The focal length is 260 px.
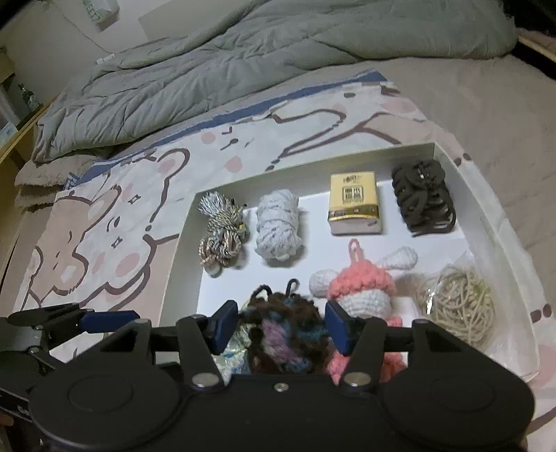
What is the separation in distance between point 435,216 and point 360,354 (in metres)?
0.223

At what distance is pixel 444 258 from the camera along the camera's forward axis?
0.225 metres

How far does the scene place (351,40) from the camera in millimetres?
534

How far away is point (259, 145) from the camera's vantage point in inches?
16.82

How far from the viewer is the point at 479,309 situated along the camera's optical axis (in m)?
0.159

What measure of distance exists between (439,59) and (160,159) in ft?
2.629

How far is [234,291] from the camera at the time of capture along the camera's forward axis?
278mm

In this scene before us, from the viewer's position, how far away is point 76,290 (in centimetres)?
36.0

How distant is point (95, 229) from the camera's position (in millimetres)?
448

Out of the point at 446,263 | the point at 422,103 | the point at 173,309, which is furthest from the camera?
the point at 422,103

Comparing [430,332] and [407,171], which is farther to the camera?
[407,171]

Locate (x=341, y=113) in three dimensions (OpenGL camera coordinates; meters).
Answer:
(0.103, 0.229, -0.414)

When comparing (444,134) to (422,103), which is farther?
(422,103)

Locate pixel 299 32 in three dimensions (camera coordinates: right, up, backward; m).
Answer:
(0.042, 0.581, -0.546)

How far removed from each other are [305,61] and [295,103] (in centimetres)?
24.1

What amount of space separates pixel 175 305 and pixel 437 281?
25.1cm

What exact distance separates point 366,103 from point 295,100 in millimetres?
147

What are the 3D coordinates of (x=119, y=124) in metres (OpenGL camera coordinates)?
(-0.508, 0.363, -0.619)

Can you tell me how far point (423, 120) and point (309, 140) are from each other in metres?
0.191

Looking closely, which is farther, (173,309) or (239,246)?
(239,246)

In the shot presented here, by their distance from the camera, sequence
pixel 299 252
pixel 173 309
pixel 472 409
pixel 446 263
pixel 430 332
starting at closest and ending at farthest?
pixel 472 409
pixel 430 332
pixel 446 263
pixel 173 309
pixel 299 252

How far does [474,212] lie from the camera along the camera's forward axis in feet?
0.668

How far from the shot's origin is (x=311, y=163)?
0.295m
